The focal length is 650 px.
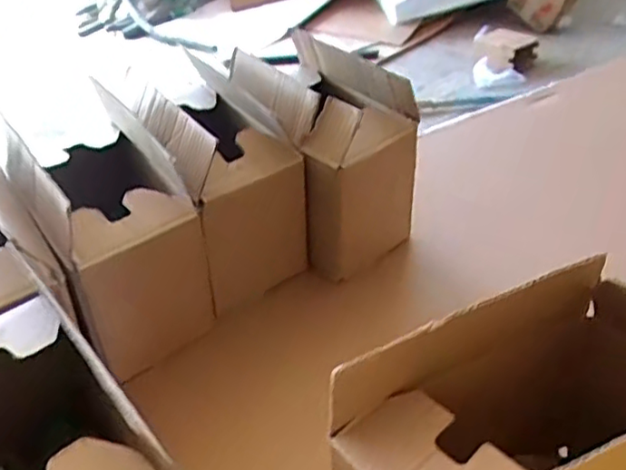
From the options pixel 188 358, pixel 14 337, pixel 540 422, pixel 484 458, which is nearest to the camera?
pixel 484 458

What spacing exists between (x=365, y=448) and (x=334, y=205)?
1.211 ft

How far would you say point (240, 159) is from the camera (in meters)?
0.692

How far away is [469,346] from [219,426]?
1.476 ft

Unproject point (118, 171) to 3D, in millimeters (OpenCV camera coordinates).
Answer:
(-221, -73, 740)

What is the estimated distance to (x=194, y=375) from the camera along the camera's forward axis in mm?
790

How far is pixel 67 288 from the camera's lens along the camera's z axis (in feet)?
1.853

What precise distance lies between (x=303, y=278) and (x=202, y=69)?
291 mm

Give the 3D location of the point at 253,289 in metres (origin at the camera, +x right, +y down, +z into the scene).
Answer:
(-0.069, 0.064, 0.759)

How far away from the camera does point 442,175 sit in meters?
1.185

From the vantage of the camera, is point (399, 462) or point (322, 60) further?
point (322, 60)

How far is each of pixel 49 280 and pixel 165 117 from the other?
0.224 meters

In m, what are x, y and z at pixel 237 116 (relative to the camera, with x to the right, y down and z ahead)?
(-0.095, -0.148, 0.816)

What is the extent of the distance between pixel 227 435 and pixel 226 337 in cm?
12.8

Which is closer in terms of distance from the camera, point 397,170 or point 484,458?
point 484,458

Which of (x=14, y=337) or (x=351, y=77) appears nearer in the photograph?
(x=14, y=337)

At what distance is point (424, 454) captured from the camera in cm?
39.1

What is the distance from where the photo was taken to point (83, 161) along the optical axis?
730 mm

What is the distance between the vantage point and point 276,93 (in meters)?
0.728

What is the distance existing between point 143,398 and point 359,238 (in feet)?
1.046

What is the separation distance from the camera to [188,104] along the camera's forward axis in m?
0.814

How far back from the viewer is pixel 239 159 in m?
0.692

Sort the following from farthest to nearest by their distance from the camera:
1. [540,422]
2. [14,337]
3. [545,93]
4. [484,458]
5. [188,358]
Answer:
[545,93], [188,358], [540,422], [14,337], [484,458]
